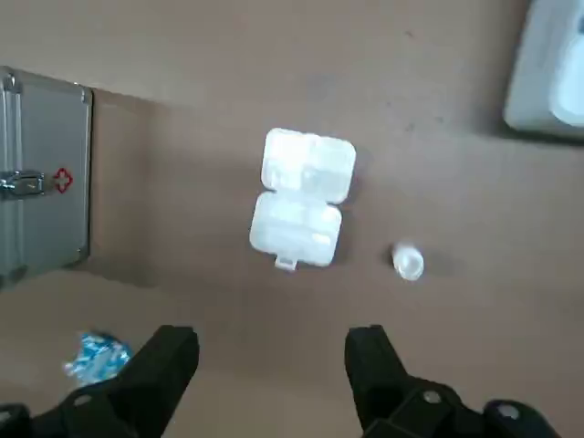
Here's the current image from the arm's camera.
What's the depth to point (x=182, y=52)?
17.7 in

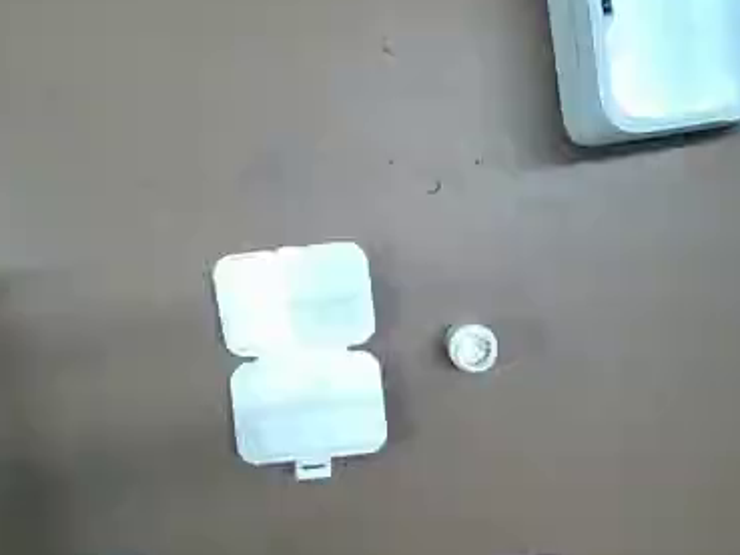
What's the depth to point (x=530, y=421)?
22.7 in

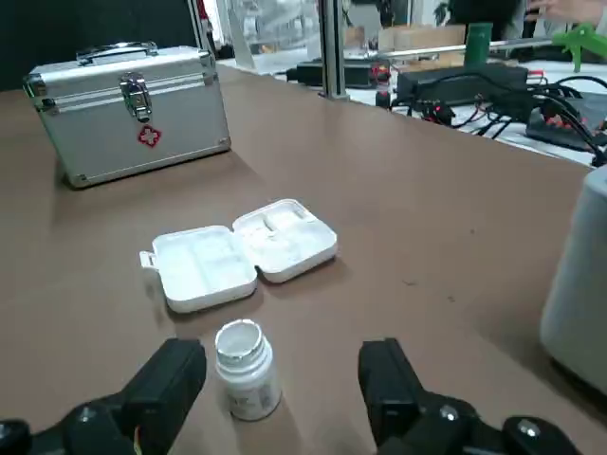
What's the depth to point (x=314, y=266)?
13.2 in

